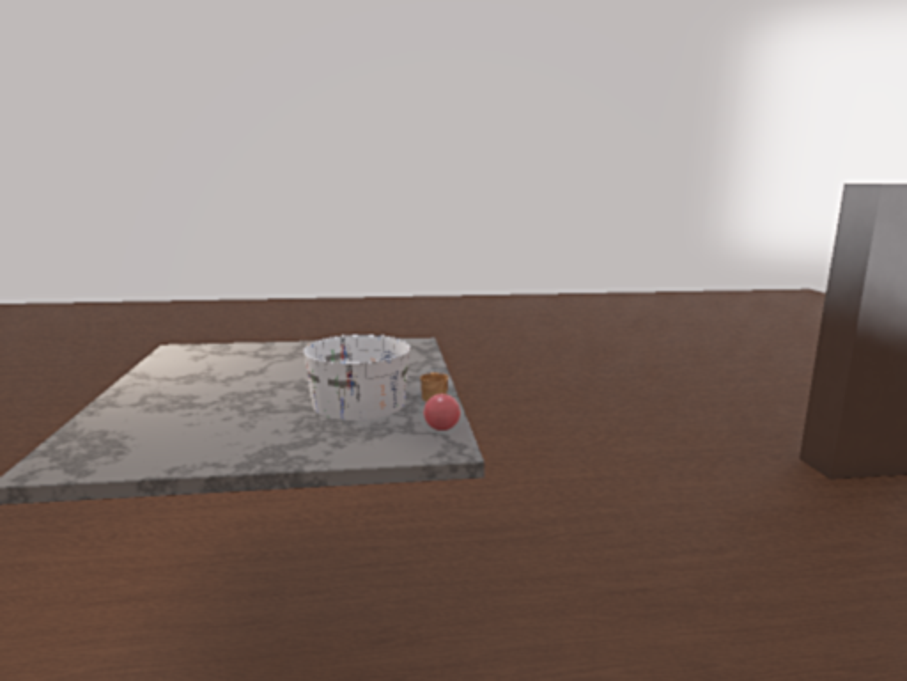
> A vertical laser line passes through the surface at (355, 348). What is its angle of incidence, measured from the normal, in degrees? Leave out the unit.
85
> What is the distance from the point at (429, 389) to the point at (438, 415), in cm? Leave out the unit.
17
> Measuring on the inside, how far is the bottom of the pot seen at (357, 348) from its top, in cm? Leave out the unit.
11
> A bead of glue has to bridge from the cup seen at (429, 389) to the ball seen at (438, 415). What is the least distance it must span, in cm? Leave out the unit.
10
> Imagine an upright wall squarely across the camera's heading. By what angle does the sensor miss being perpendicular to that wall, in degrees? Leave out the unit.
75
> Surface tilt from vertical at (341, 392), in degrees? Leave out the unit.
6
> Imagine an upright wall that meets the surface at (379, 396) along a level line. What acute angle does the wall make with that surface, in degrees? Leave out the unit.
6
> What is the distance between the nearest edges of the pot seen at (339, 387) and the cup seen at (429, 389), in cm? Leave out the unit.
3
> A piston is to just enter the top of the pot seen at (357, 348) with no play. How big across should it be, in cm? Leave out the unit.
20
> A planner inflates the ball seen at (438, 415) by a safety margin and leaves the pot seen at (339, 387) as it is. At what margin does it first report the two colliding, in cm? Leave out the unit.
9
